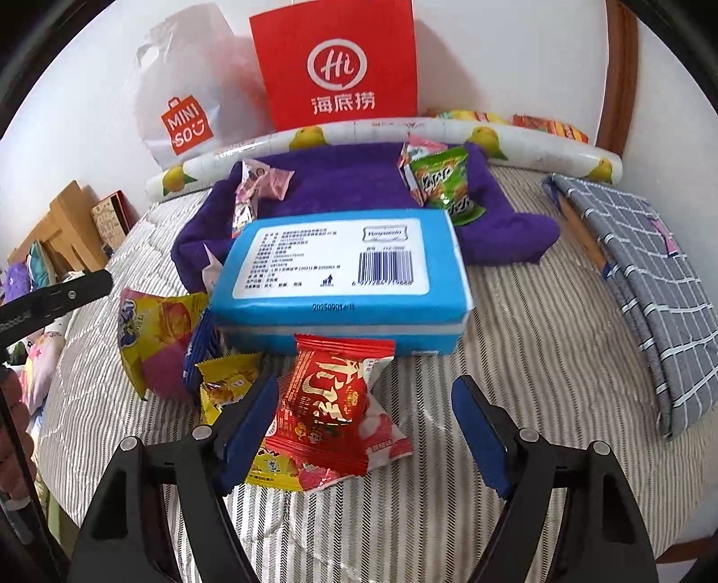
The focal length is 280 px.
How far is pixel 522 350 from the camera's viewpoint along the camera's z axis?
174 mm

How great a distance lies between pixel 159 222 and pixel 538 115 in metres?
0.743

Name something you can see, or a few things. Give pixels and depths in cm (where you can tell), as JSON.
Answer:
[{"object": "grey checked cloth", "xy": [651, 279]}, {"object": "red packet", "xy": [331, 403], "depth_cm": 12.0}, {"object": "blue tissue pack", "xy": [342, 279], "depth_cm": 14.9}]

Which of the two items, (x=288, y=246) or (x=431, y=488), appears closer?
(x=431, y=488)

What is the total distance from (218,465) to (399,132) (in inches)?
15.28

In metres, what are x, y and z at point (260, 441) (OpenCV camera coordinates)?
(-0.038, 0.049, 0.086)

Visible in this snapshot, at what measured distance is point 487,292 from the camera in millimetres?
209

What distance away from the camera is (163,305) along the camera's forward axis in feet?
0.528

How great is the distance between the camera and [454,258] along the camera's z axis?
153 millimetres

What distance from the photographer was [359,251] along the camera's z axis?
16.0 centimetres

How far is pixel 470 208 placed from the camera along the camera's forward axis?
0.252 meters

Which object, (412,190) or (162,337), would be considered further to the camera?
(412,190)

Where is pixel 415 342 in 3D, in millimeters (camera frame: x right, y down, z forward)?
(31, 23, 164)

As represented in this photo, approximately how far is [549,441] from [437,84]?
55.1 centimetres

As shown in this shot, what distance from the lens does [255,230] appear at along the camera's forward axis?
0.185m

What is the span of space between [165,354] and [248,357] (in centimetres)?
6.1

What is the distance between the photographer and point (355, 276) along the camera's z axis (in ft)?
0.490
